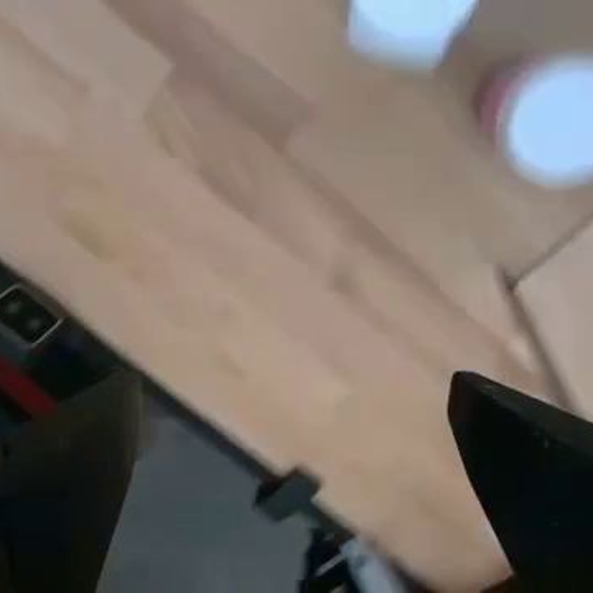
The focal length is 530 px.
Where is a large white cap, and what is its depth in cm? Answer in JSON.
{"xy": [569, 117], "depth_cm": 17.4}
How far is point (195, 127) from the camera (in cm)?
32.4
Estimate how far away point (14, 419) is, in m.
1.14
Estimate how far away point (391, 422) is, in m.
0.39
